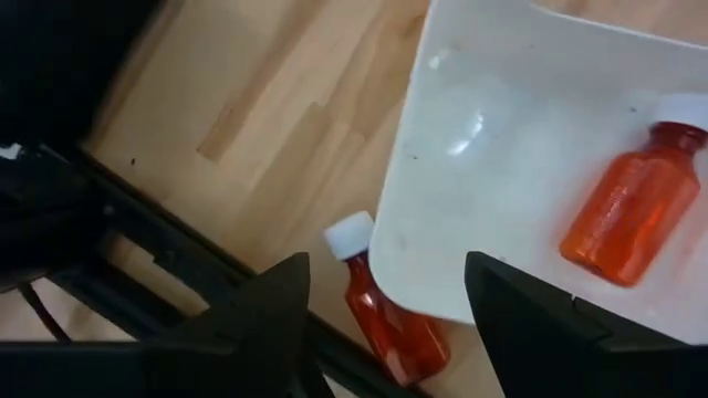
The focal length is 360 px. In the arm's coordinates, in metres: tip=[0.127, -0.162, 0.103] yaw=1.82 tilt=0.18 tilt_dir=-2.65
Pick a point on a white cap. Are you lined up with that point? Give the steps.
White cap: pixel (347, 236)
Where the gripper would land: (382, 200)
Offset right in the image ≈ -0.021 m
Offset up in the image ≈ -0.019 m
Image right, in the arm's axes = (cos(yaw), sin(yaw)) = (cos(1.82), sin(1.82)) = (-0.247, 0.969)
Image up, in the arm's axes = (-sin(yaw), cos(yaw)) = (-0.969, -0.247)
Move = offset right · image right + offset up · image up = -0.021 · (-0.247, 0.969) + (-0.019) · (-0.969, -0.247) = (0.024, -0.016) m
Target = tip + move = (0.127, -0.162) + (0.024, -0.016) = (0.151, -0.178) m
Length of the move = √(0.024² + (-0.016)²) = 0.029 m
Lined up (within 0.02 m)? 0.029 ≥ 0.02, so no
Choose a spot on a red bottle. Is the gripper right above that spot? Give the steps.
Red bottle: pixel (406, 342)
Where the gripper would land: (382, 200)
Offset right in the image ≈ 0.015 m
Offset up in the image ≈ -0.084 m
Image right, in the arm's axes = (cos(yaw), sin(yaw)) = (cos(1.82), sin(1.82)) = (-0.247, 0.969)
Image up, in the arm's axes = (-sin(yaw), cos(yaw)) = (-0.969, -0.247)
Move = offset right · image right + offset up · image up = 0.015 · (-0.247, 0.969) + (-0.084) · (-0.969, -0.247) = (0.078, 0.035) m
Target = tip + move = (0.127, -0.162) + (0.078, 0.035) = (0.205, -0.127) m
Length of the move = √(0.078² + 0.035²) = 0.085 m
Lined up (within 0.02 m)? 0.085 ≥ 0.02, so no
